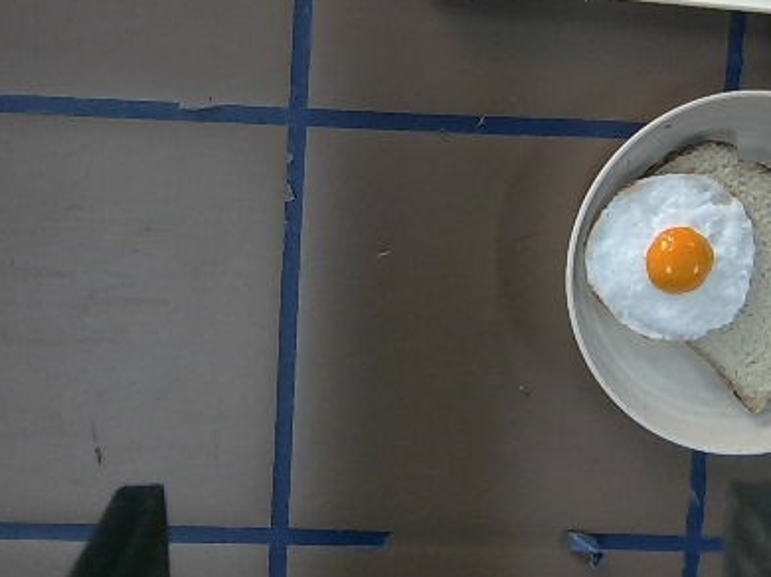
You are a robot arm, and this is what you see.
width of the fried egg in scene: 9.1cm
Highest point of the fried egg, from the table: 3.5cm
